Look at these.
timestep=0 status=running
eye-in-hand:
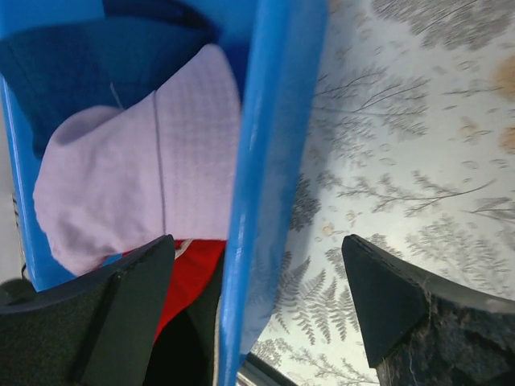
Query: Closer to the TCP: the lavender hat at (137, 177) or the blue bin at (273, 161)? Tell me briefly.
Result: The nearer one: the blue bin.
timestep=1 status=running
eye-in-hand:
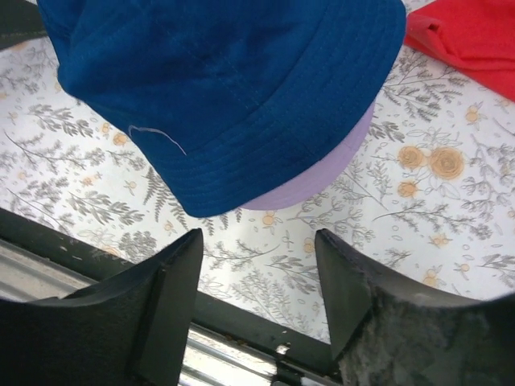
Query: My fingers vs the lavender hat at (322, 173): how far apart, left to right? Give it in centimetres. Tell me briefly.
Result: It's 5.5 cm to the right.
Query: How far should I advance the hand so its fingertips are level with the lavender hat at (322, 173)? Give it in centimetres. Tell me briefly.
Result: 11.2 cm.
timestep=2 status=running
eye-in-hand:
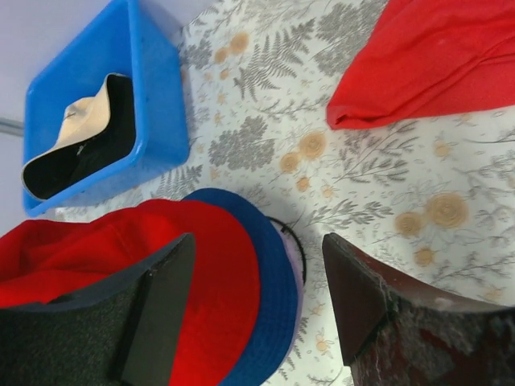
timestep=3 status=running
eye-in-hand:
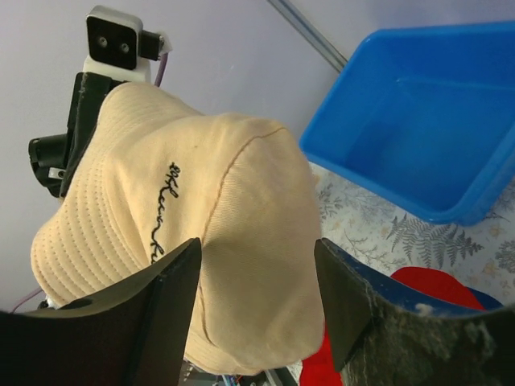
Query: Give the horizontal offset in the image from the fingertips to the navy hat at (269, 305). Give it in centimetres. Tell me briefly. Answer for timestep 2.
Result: 0.9 cm to the right, approximately.
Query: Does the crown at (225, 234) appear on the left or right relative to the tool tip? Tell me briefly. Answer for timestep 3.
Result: Left, that's it.
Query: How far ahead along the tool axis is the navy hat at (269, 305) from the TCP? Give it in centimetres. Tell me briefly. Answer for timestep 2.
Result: 2.7 cm ahead.
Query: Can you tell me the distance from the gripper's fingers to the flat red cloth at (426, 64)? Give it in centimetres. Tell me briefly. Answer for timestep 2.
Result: 30.7 cm.
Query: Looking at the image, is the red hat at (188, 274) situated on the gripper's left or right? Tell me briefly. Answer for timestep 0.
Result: Left, judging by the image.
